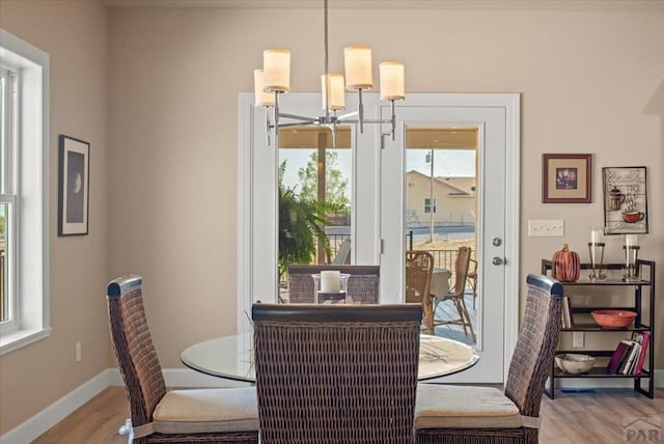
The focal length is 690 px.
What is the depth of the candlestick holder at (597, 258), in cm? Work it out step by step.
Edge pixels: (596, 241), (596, 279)
Real size ~ 25.6 cm
Size in the image = 279 - 241 = 38 px
Distance from the camera = focal length * real size / size in the image = 690 * 25.6 / 38 = 464.8 cm
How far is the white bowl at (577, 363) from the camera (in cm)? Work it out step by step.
Edge pixels: (554, 360), (594, 363)
Real size ~ 26.6 cm
Size in the image = sqrt((594 - 554)**2 + (363 - 360)**2) = 40 px
Distance from the camera = focal length * real size / size in the image = 690 * 26.6 / 40 = 458.9 cm
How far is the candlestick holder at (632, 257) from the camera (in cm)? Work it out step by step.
Edge pixels: (631, 234), (631, 279)
Real size ~ 30.1 cm
Size in the image = 279 - 234 = 45 px
Distance from the camera = focal length * real size / size in the image = 690 * 30.1 / 45 = 461.5 cm
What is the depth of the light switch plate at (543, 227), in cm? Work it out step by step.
Edge pixels: (527, 228), (564, 228)
Real size ~ 25.7 cm
Size in the image = 564 - 527 = 37 px
Distance from the camera = focal length * real size / size in the image = 690 * 25.7 / 37 = 479.3 cm
